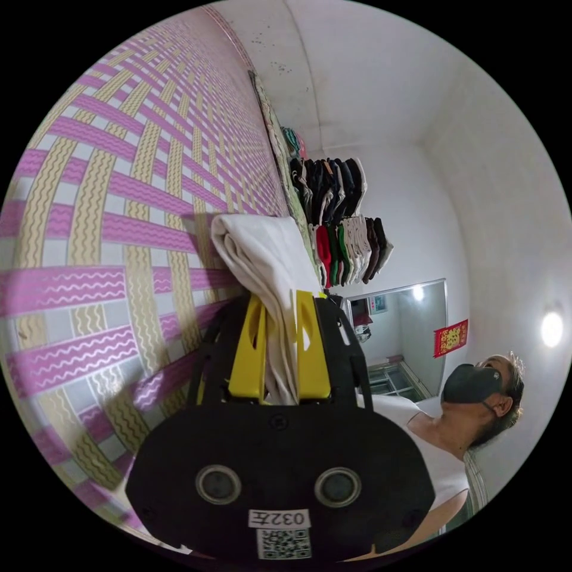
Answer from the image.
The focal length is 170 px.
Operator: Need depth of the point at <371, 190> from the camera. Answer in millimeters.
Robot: 1704 mm
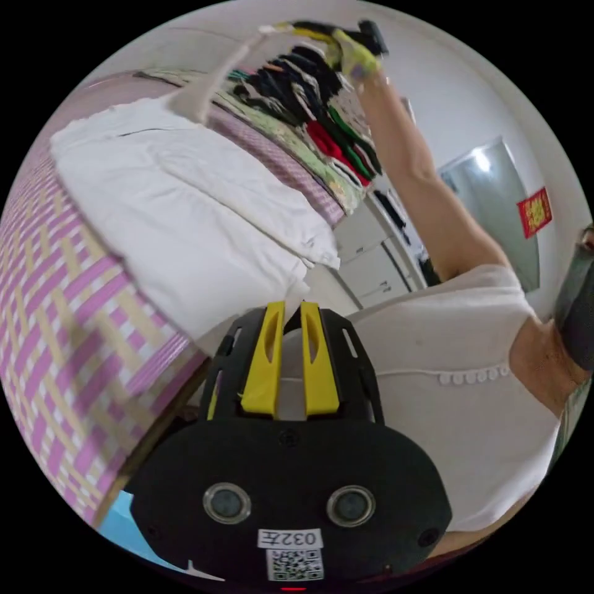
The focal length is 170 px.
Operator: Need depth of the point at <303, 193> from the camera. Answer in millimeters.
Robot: 381 mm
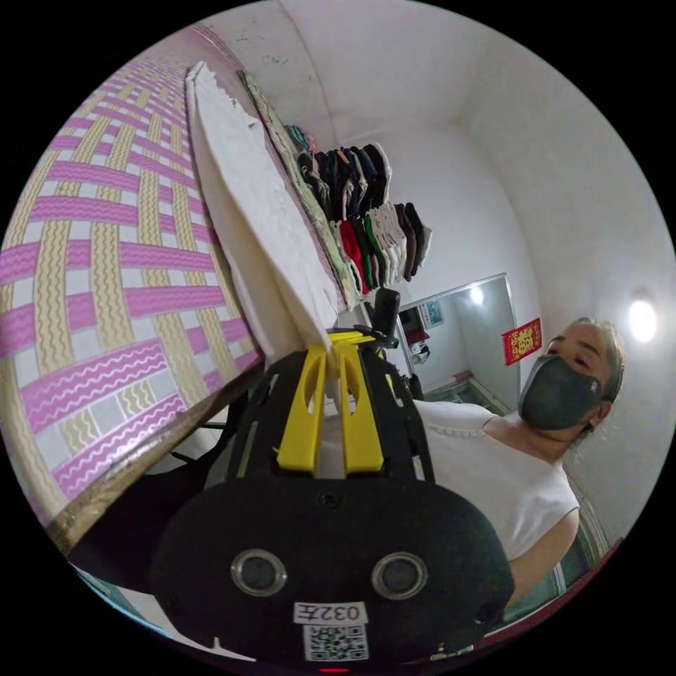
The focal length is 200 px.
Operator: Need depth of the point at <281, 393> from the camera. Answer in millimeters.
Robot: 86 mm
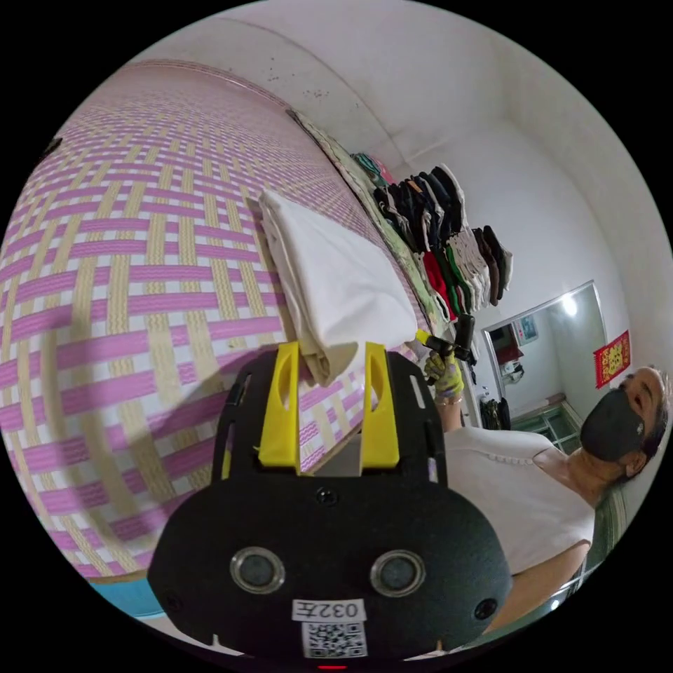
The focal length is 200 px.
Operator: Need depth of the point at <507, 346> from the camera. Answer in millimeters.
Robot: 3124 mm
